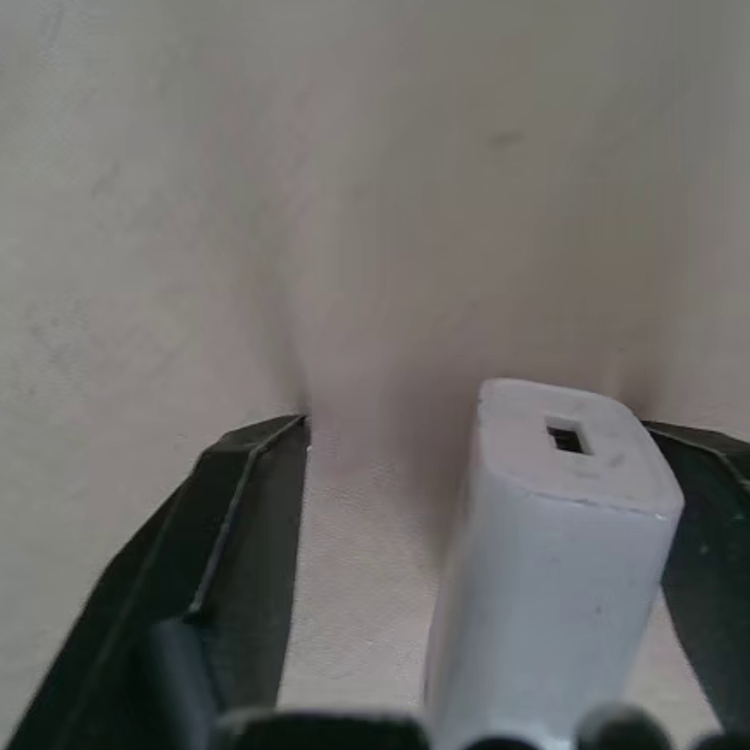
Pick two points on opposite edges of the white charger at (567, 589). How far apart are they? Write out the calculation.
Physical span ≈ 2.3 cm
Opposite edges: (453, 566), (651, 606)
Span in pixels = √((651 - 453)² + (606 - 566)²) = 202 px
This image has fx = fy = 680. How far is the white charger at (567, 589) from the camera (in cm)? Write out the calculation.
Distance from the camera = focal length × physical span / span in pixels = 680 × 2.3 / 202 = 7.7 cm
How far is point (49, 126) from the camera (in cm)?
10.0
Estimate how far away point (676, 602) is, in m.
0.09
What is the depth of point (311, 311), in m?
0.10
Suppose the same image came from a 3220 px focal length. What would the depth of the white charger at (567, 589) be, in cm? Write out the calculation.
Distance from the camera = focal length × physical span / span in pixels = 3220 × 2.3 / 202 = 36.7 cm
